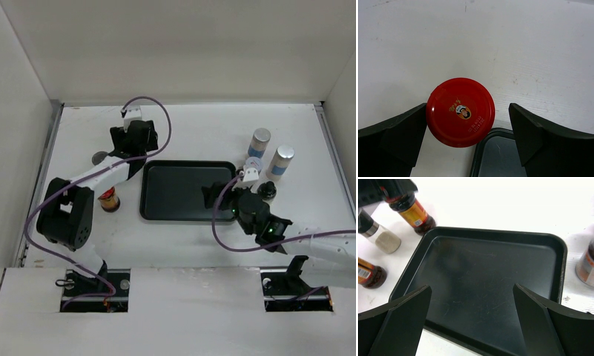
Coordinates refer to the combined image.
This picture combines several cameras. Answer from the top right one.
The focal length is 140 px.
For the log: distance between the red-lidded jar seen at (x=460, y=118) and point (x=496, y=50)?

19.9 centimetres.

Is the red-lidded jar seen at (x=460, y=118) less than 9 centimetres out from the lens?

No.

Tell me the distance from the viewpoint to point (x=496, y=50).

29.0 centimetres.

